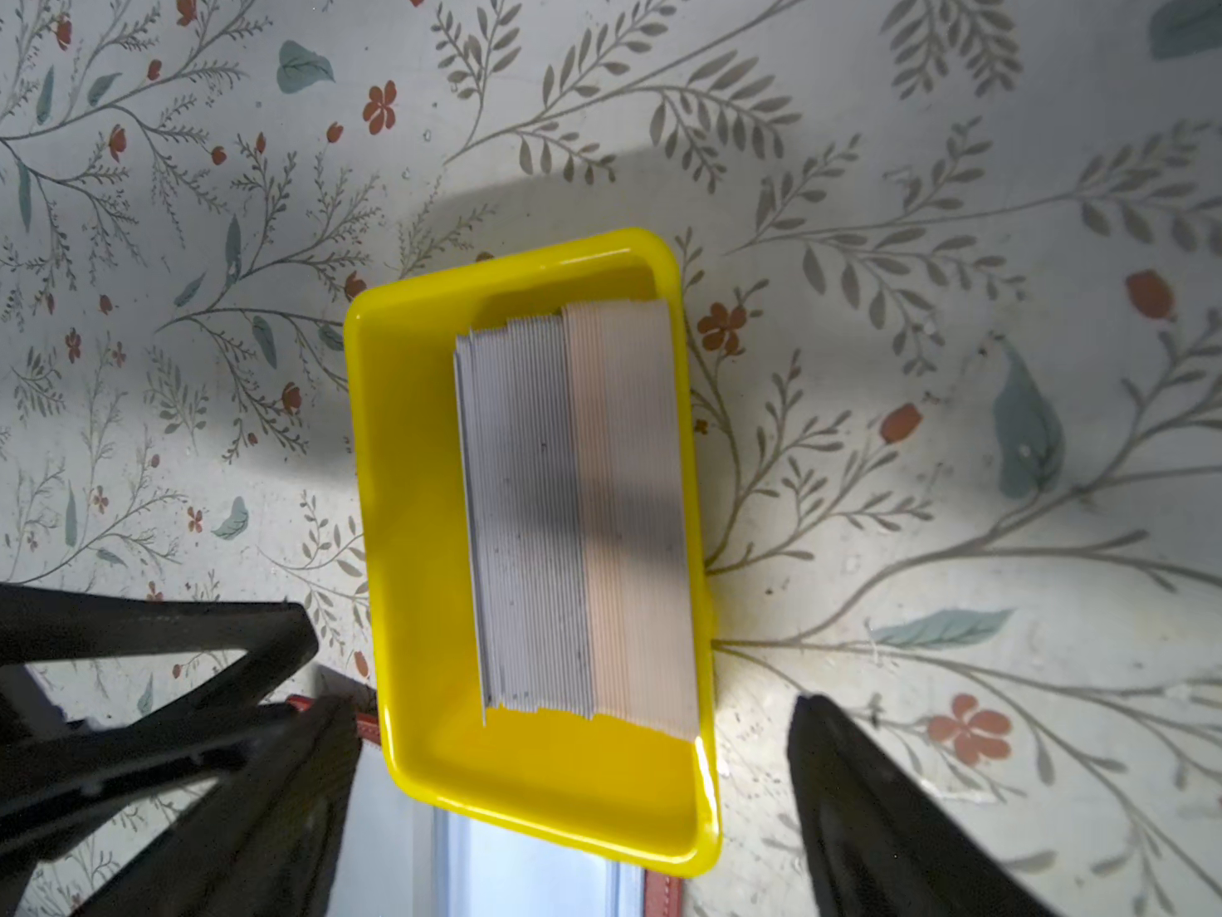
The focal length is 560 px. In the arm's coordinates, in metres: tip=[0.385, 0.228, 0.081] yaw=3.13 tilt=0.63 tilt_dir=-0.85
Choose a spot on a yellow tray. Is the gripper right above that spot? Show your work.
Yellow tray: at (605, 787)
Spot straight below the gripper: (632, 669)
Gap right in the picture ≈ -0.016 m
Gap up in the picture ≈ -0.041 m
Picture right, in the arm's axes = (cos(yaw), sin(yaw)) = (cos(3.13), sin(3.13)) = (-1.000, 0.012)
Picture up, in the arm's axes = (-sin(yaw), cos(yaw)) = (-0.012, -1.000)
Move = gap right * picture right + gap up * picture up = -0.016 * (-1.000, 0.012) + (-0.041) * (-0.012, -1.000) = (0.016, 0.041) m
New position = tip + move = (0.385, 0.228) + (0.016, 0.041) = (0.401, 0.269) m
Length of the move = sqrt(0.016^2 + 0.041^2) = 0.044 m
Lined up (within 0.02 m)? 0.044 >= 0.02, so no
